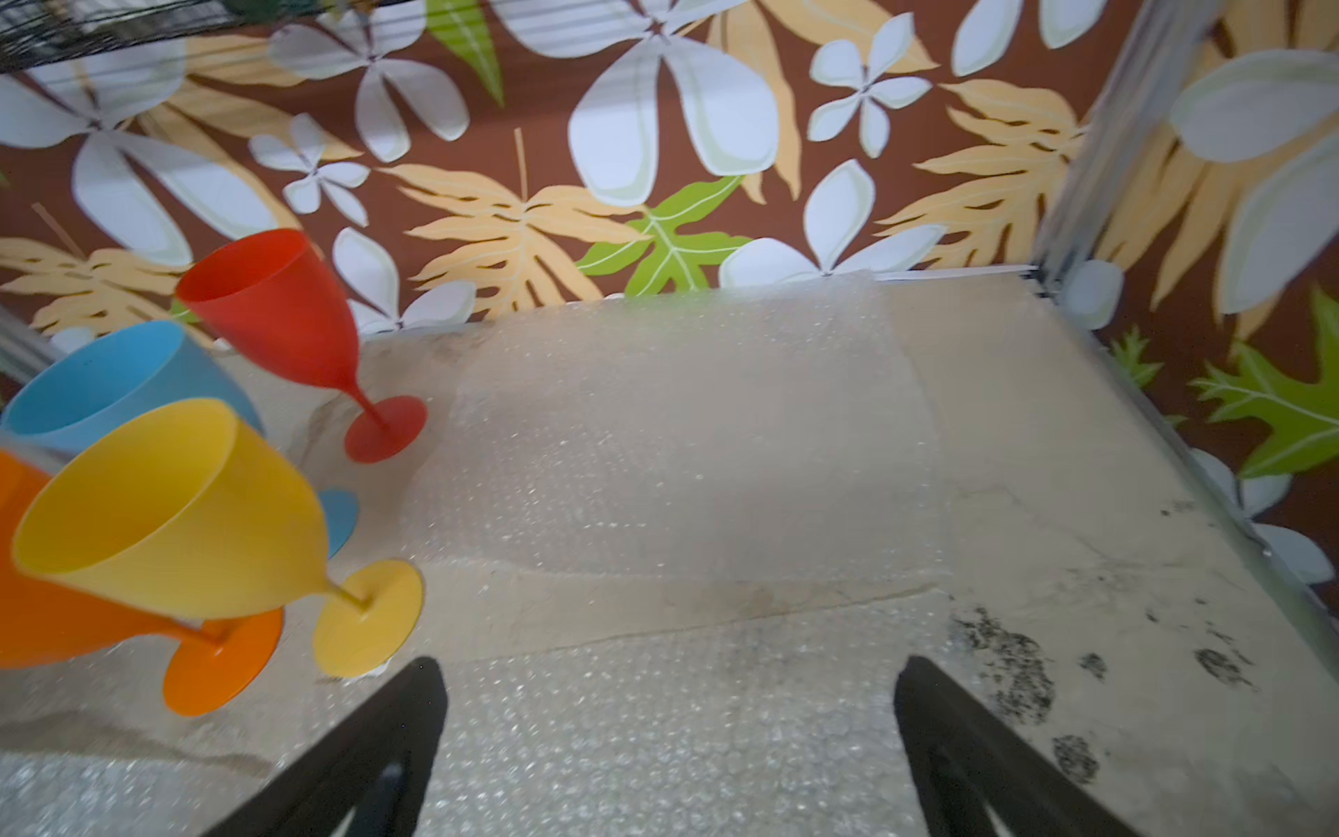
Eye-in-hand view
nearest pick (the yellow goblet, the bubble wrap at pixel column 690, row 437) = yellow goblet
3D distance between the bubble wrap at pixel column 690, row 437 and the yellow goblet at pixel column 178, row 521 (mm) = 293
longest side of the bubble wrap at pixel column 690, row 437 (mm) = 425
